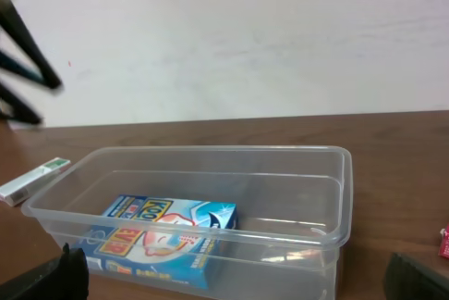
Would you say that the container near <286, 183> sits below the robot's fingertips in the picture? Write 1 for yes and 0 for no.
0.

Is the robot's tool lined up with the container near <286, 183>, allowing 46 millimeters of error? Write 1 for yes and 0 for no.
0

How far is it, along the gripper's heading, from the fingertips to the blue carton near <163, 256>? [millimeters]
147 millimeters.

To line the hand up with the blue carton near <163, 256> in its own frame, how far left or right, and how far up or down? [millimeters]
69 millimeters left, 122 millimeters down.

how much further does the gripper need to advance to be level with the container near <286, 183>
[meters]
0.223 meters.

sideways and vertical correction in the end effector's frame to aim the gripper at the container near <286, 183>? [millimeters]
55 millimeters right, 85 millimeters down.

